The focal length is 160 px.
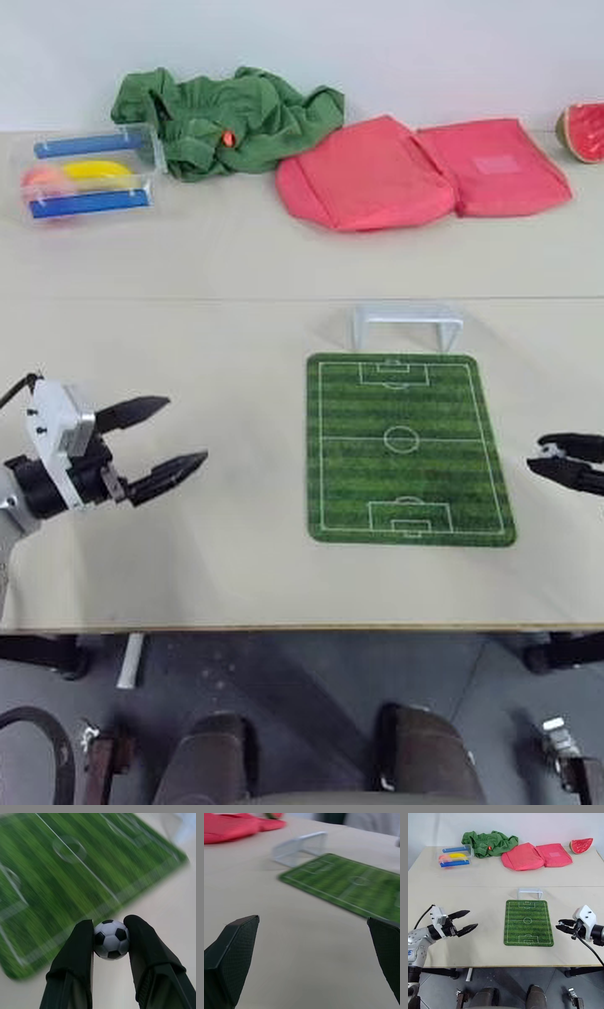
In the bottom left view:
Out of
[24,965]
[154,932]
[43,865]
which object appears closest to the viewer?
[154,932]

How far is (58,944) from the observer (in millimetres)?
143

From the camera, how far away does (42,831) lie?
7.90 inches

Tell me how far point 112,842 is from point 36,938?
0.143m

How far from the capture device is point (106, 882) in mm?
174

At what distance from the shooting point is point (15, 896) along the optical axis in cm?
16.0

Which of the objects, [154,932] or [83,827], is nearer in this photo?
[154,932]

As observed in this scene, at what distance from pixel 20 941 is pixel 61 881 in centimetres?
7.0

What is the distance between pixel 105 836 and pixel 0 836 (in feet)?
0.416

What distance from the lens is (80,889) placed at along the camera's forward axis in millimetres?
167

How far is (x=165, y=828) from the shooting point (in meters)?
0.236

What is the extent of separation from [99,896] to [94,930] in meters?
0.083

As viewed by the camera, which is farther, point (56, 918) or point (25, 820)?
point (25, 820)

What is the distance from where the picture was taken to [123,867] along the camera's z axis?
0.184m

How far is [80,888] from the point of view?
0.551 ft

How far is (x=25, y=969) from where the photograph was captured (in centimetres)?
13.4

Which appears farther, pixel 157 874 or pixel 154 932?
pixel 157 874

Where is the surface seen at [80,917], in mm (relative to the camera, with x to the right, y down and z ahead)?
(-17, 6, 154)

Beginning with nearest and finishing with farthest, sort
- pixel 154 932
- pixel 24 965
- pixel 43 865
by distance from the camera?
pixel 154 932
pixel 24 965
pixel 43 865

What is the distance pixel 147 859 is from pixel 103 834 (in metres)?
0.065

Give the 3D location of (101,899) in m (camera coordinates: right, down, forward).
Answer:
(0.004, -0.011, 0.164)

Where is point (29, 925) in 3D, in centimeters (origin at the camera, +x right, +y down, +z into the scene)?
(-6.2, 1.3, 14.8)

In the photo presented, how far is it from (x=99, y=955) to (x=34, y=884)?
11.7 cm
